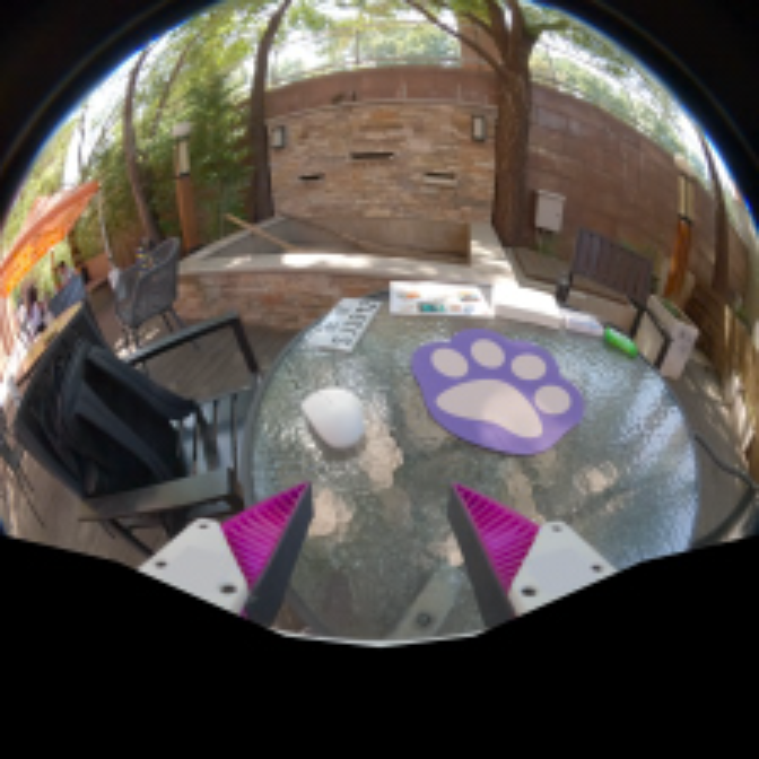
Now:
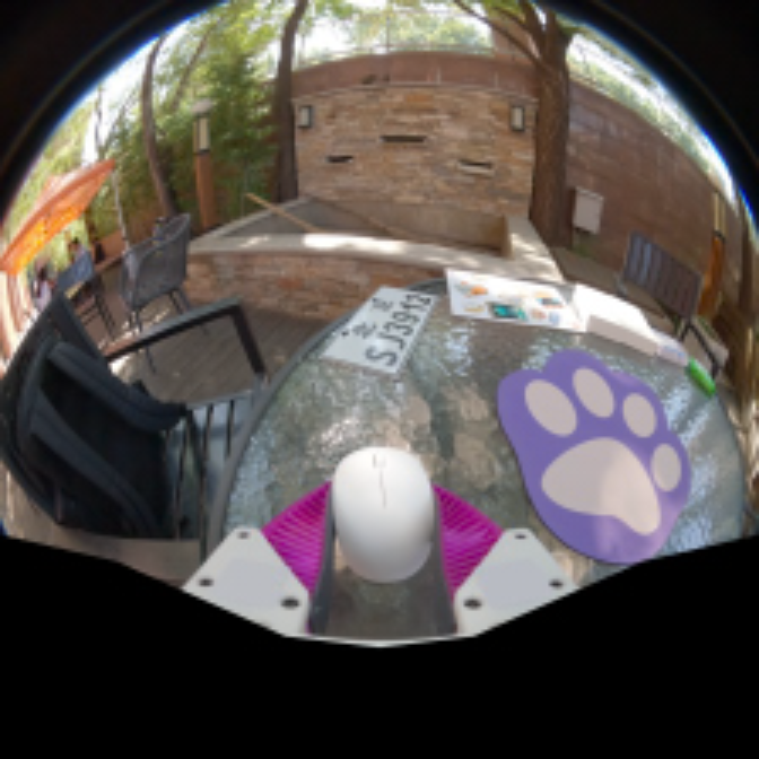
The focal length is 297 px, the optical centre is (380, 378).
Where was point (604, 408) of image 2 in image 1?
[494, 362]
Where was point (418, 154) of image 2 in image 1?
[385, 169]
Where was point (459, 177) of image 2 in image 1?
[424, 190]
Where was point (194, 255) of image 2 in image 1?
[183, 276]
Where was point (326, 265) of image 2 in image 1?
[304, 281]
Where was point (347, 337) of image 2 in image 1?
[320, 332]
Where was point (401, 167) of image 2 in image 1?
[369, 183]
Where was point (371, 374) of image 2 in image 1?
[334, 352]
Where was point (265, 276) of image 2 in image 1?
[249, 293]
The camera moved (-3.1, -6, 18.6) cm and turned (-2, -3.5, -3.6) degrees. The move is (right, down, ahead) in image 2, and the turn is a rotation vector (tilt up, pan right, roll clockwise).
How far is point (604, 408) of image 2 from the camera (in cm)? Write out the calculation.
Match in image 1: (494, 362)
Lens distortion: too large to triangulate
Estimated depth ~ 24.9 cm
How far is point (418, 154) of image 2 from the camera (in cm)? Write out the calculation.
Match in image 1: (385, 169)
Lens distortion: too large to triangulate
Estimated depth ~ 230.3 cm
